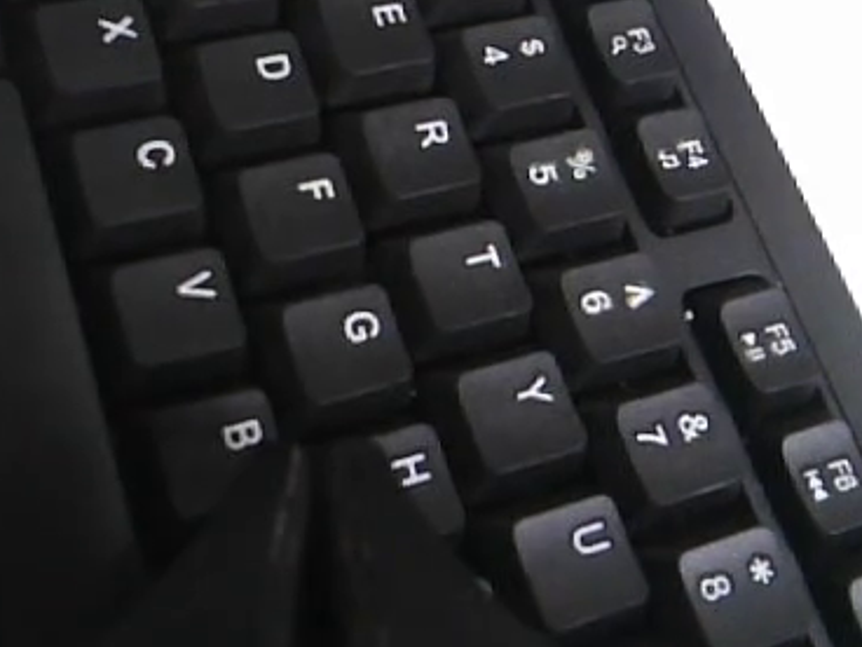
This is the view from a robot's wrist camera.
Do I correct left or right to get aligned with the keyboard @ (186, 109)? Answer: left
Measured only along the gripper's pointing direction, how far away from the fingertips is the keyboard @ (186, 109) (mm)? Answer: 48
